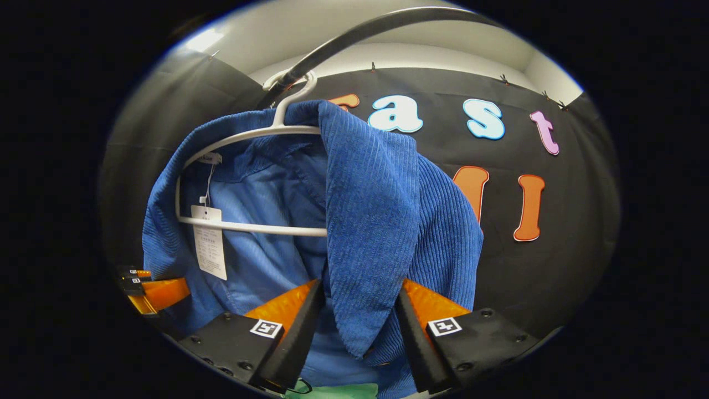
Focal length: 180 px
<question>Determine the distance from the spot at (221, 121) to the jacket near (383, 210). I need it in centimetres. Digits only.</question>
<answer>18.5</answer>
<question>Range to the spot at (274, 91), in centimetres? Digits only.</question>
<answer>15.9</answer>
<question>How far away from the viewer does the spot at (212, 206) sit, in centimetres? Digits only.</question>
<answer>14.9</answer>
